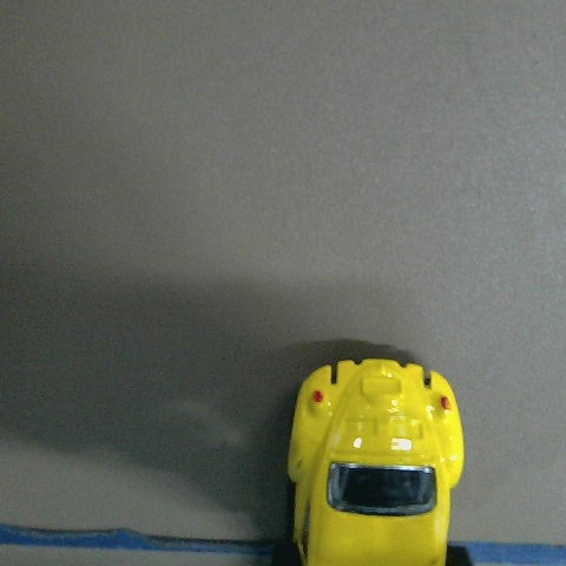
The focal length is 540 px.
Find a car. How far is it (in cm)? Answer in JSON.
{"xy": [376, 447], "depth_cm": 12.9}
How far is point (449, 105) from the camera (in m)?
0.13
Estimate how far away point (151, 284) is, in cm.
14.7
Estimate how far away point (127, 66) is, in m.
0.13
